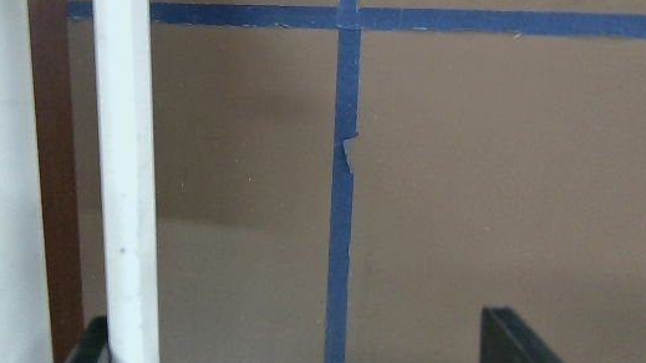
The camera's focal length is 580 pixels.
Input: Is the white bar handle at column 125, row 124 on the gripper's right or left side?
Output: left
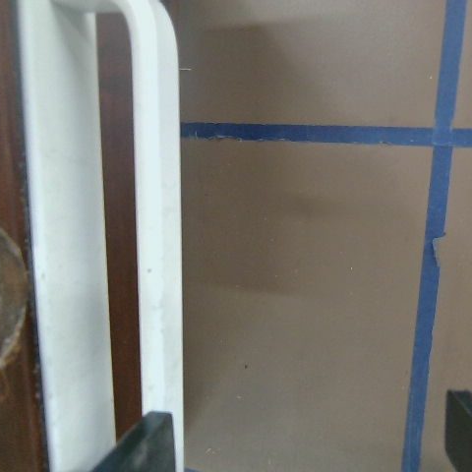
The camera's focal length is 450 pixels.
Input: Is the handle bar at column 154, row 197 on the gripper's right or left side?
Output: left
